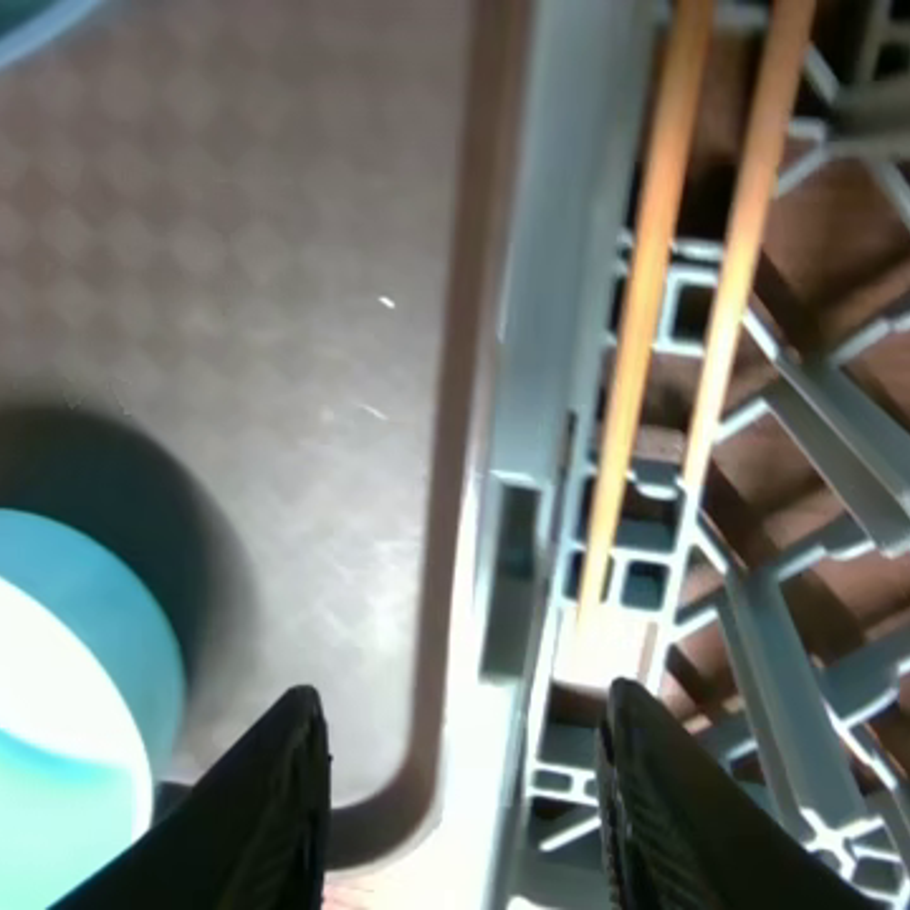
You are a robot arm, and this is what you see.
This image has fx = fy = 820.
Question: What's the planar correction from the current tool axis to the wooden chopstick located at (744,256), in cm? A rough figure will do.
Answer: Go 6 cm right and 4 cm up.

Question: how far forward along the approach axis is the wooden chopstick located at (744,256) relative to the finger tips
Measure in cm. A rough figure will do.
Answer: 10 cm more.

